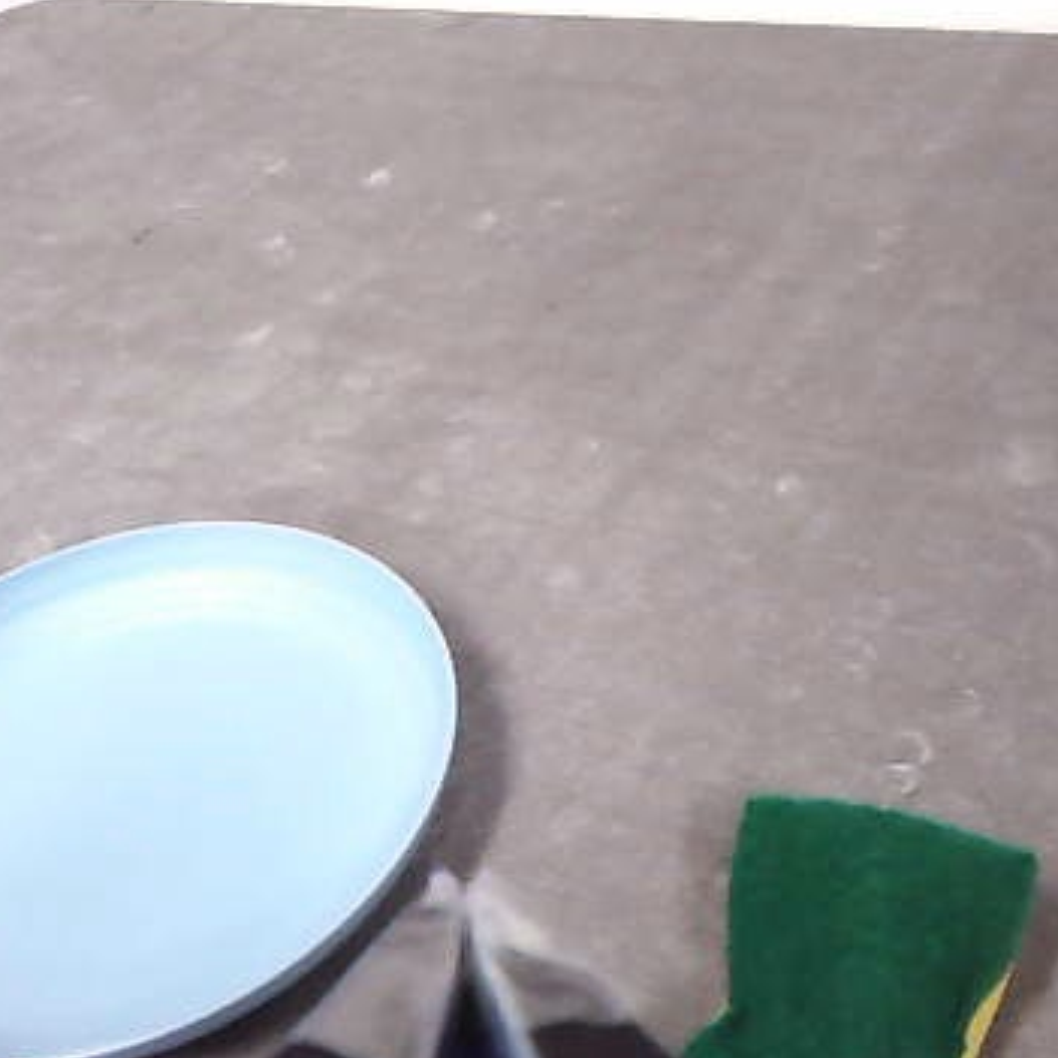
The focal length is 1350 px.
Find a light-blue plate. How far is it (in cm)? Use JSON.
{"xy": [125, 788], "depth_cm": 41.0}
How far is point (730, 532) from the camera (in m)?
0.455
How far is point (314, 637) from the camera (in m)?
0.439
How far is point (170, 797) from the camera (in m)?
0.404
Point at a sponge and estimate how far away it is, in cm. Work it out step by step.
Location: (875, 917)
Edge pixels: (731, 970), (989, 1016)
Apparent size = √((989 - 731)² + (1016 - 970)²) = 262 px
Physical size ≈ 5.6 cm
Distance = focal length × physical size / apparent size = 1350 × 5.6 / 262 = 28.9 cm
